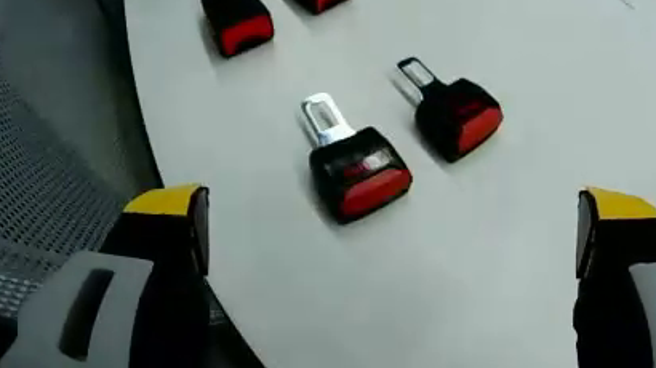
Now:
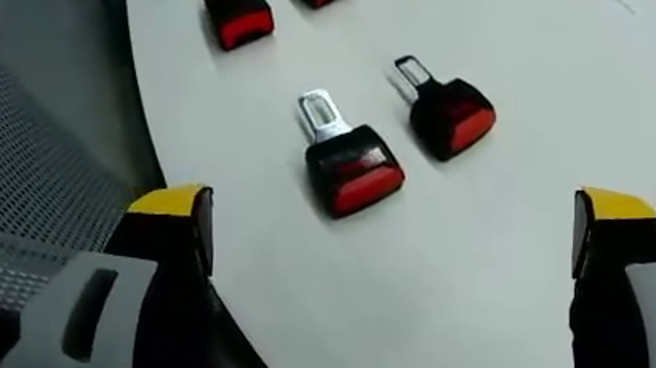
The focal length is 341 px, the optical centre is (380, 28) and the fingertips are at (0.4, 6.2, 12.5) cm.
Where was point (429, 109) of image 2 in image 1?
[435, 110]
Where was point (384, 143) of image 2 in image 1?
[390, 144]
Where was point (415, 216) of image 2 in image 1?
[423, 219]
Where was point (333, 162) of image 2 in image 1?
[339, 166]
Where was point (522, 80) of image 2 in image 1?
[527, 80]
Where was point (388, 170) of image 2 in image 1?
[395, 172]
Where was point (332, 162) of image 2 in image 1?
[337, 166]
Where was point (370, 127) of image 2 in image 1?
[375, 129]
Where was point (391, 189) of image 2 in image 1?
[399, 192]
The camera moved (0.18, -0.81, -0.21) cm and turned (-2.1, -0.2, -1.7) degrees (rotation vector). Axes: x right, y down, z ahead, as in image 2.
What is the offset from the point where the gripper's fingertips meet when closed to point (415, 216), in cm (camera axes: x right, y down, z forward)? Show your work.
Match in image 1: (423, 219)
Lens distortion: large, but it has little effect on this depth
Corrected for the turn = (423, 219) rotated by (2.1, 0.2, 1.7) degrees = (418, 204)
Shift in y = 204 - 216 = -12 px
Pixels from centre = 204 - 28 = 176 px
Depth = (focal length × move down - pixels from centre × move ahead) / shift = (341 × (-0.81) - 176 × (-0.21)) / (-12) = (-276.21 - (-36.96)) / (-12) = -239.25 / (-12) = 19.9 cm
Right of the camera ≈ 2.3 cm
Down from the camera ≈ 12.4 cm
Offset = (right, down, depth) - fingertips = (2.3, 12.4, 19.9) - (0.4, 6.2, 12.5) = (1.9, 6.2, 7.4) cm
Would closing now pinch that exact spot? no
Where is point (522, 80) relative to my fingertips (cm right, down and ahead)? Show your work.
Match in image 1: (527, 80)
Lens distortion: small
Corrected for the turn = (527, 80) rotated by (2.1, 0.2, 1.7) degrees = (526, 72)
Shift in y = 72 - 80 = -8 px, too small to triangulate
Depth ≈ 29.3 cm
Right of the camera ≈ 13.1 cm
Down from the camera ≈ 4.8 cm
Offset = (right, down, depth) - fingertips = (13.1, 4.8, 29.3) - (0.4, 6.2, 12.5) = (12.7, -1.4, 16.8) cm
Would closing now pinch that exact spot? no
